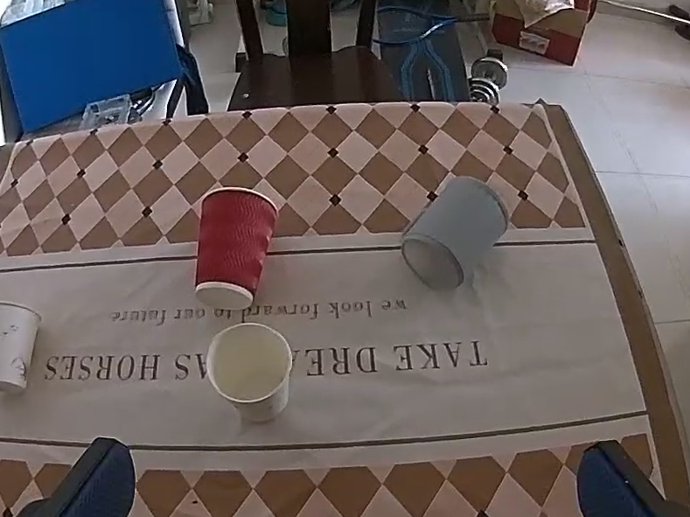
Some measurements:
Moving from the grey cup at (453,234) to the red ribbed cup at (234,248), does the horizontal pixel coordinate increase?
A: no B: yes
A: no
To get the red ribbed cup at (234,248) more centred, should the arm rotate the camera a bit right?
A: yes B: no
B: no
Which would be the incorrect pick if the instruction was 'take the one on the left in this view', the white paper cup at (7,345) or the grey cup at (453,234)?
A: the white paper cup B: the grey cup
B: the grey cup
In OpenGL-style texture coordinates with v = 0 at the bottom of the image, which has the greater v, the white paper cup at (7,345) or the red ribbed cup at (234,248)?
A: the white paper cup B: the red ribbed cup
B: the red ribbed cup
